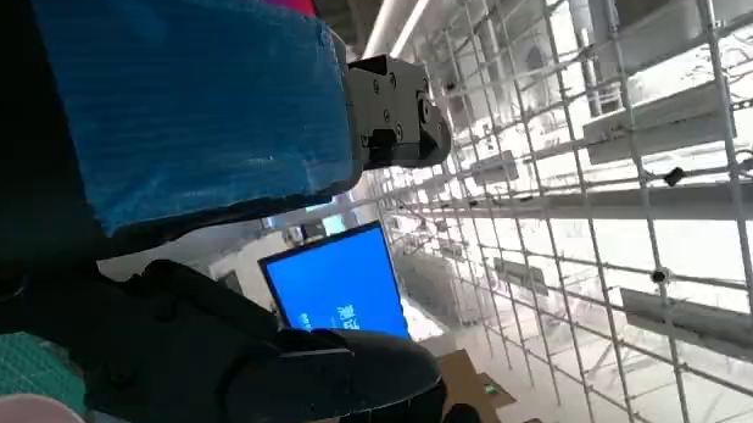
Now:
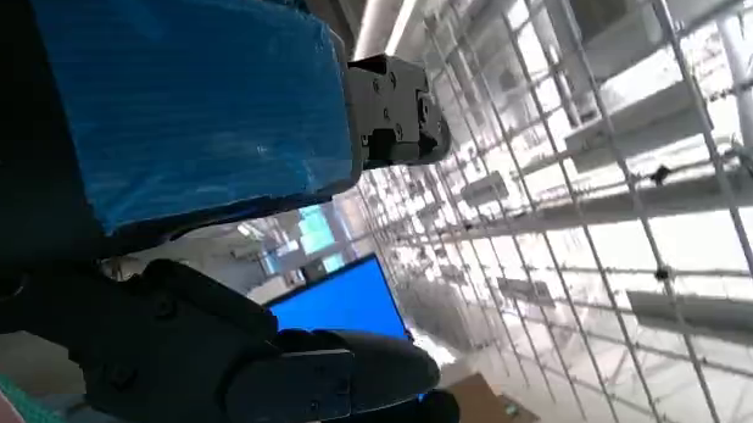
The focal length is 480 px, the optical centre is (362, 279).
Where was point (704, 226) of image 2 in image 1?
[709, 233]
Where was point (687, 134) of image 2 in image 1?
[709, 138]
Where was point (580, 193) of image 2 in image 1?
[590, 184]
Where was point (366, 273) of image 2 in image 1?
[367, 242]
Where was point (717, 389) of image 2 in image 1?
[692, 394]
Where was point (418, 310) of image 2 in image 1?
[411, 280]
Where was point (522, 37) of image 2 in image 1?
[556, 14]
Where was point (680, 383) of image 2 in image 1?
[658, 383]
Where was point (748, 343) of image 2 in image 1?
[730, 353]
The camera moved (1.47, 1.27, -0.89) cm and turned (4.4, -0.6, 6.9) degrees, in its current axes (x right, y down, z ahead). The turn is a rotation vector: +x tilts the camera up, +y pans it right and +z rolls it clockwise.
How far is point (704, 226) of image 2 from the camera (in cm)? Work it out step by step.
In image 1: (709, 233)
Lens distortion: small
Corrected for the turn = (709, 233) rotated by (-4.4, 0.6, -6.9) degrees = (708, 228)
Shift in x = 708 - 704 = 4 px, too small to triangulate
Depth by eye ≈ 274.8 cm
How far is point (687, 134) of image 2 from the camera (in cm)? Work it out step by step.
In image 1: (709, 138)
Lens distortion: small
Corrected for the turn = (709, 138) rotated by (-4.4, 0.6, -6.9) degrees = (692, 136)
Shift in x = 692 - 687 = 5 px, too small to triangulate
Depth by eye ≈ 252.2 cm
